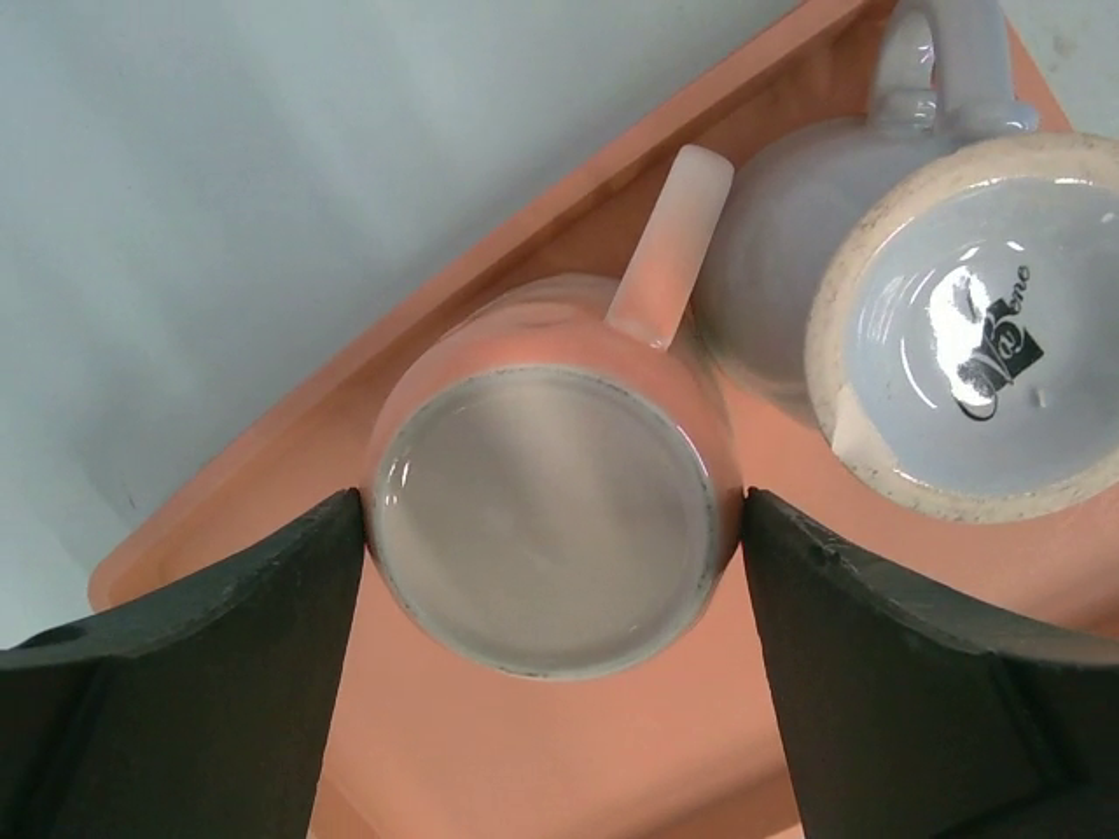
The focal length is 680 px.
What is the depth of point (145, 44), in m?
0.22
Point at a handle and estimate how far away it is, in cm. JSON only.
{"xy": [658, 280], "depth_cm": 14.0}
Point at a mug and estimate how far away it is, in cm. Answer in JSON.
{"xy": [553, 490], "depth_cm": 13.4}
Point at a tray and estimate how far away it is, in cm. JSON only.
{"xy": [448, 750], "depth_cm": 27.1}
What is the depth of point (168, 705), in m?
0.07
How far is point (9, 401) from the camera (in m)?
0.26
